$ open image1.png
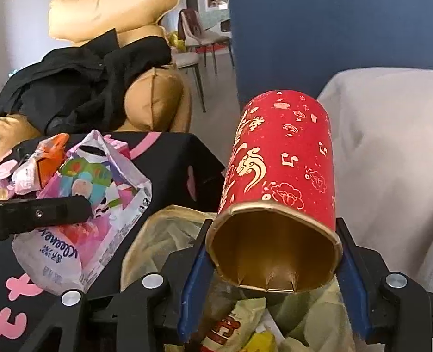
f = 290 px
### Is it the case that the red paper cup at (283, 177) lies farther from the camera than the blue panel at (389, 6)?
No.

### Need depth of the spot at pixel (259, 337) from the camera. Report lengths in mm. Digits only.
285

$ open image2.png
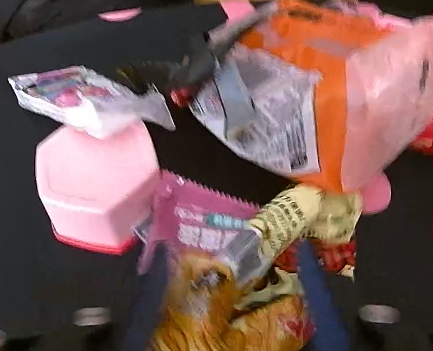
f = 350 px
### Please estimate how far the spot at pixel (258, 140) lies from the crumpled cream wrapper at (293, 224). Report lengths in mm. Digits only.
40

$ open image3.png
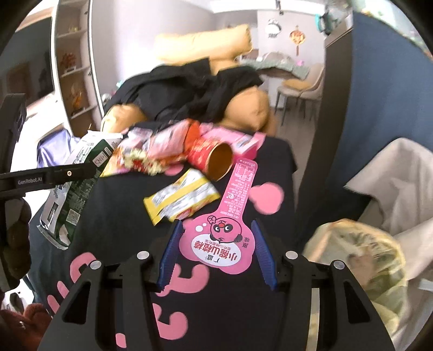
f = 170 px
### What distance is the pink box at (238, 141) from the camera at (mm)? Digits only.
340

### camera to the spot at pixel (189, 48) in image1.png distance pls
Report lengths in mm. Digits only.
3498

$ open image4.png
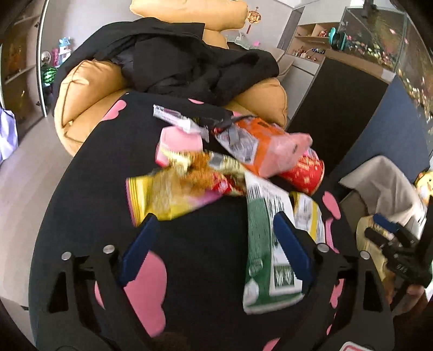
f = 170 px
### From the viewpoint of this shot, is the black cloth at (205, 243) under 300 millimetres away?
Yes.

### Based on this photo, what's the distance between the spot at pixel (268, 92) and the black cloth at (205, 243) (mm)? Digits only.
467

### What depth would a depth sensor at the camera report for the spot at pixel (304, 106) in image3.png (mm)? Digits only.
2106

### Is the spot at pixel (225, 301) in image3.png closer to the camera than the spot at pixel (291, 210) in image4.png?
Yes.

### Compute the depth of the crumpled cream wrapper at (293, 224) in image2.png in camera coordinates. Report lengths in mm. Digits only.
138

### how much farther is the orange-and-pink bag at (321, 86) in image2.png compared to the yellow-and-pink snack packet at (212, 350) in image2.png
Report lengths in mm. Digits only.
35

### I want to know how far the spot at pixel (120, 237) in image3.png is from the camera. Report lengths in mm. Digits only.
216

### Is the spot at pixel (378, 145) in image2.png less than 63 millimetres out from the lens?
No.

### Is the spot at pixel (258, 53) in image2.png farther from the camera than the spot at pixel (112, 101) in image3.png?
No.

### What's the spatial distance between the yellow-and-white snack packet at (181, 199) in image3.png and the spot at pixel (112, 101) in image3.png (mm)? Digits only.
708

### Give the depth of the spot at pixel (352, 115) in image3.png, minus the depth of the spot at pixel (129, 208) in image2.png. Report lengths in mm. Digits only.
112

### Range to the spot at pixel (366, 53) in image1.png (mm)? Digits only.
366

